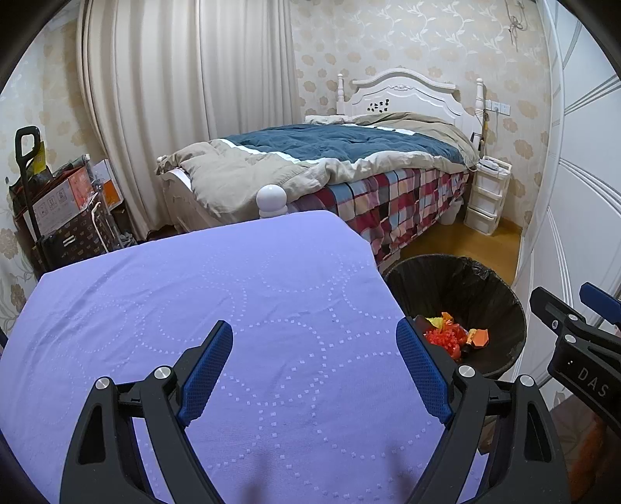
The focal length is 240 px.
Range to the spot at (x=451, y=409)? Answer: 0.06 m
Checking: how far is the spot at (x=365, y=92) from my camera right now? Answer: 1.97 m
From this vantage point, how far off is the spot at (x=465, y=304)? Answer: 0.41 m
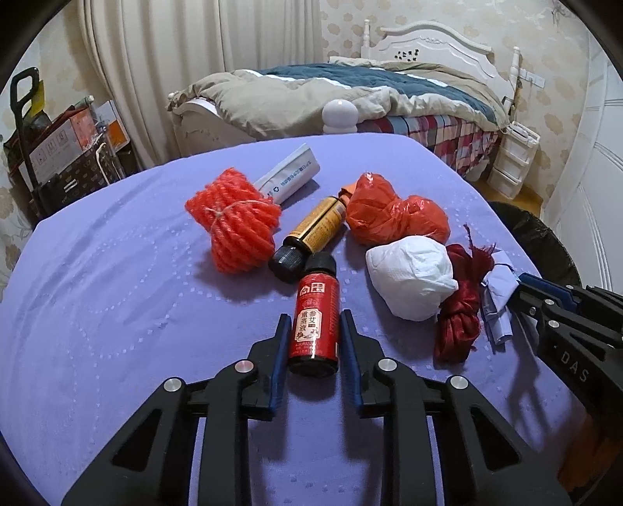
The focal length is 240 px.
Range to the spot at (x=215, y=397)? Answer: 0.06 m
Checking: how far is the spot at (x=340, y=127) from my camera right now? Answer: 0.33 m
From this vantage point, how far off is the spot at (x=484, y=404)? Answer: 0.05 m
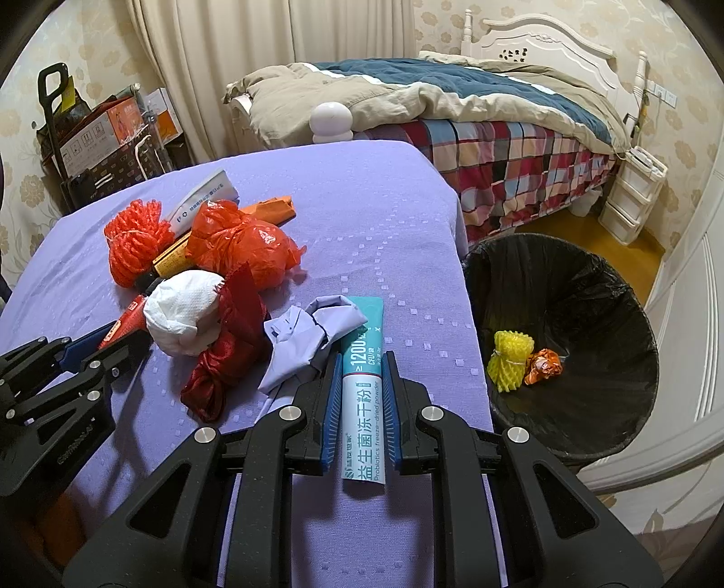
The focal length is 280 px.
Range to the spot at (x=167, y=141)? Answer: 1.18 m
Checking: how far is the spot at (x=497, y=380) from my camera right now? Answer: 0.30 m
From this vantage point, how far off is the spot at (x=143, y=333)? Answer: 0.13 m
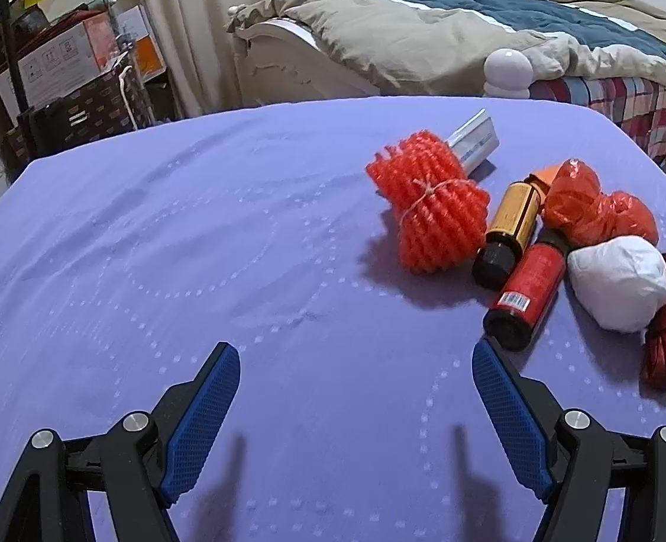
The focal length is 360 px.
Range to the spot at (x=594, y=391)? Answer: 0.12 m
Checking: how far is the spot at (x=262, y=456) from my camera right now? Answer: 0.13 m
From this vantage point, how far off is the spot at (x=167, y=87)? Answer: 1.50 m
